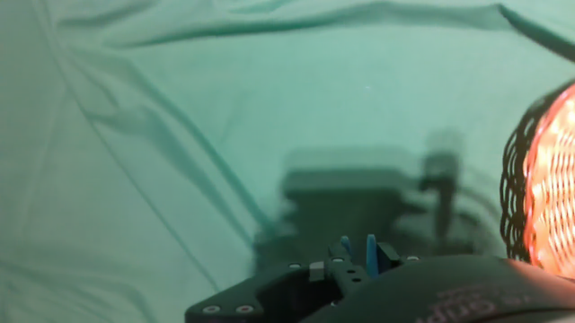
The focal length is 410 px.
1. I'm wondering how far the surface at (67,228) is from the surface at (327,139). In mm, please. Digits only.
251
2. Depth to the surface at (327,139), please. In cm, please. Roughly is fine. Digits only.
34
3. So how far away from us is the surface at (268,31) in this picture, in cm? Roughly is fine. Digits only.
34
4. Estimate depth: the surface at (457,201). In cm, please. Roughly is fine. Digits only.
33
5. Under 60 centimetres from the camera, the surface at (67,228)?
Yes
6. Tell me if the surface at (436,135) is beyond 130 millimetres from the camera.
Yes
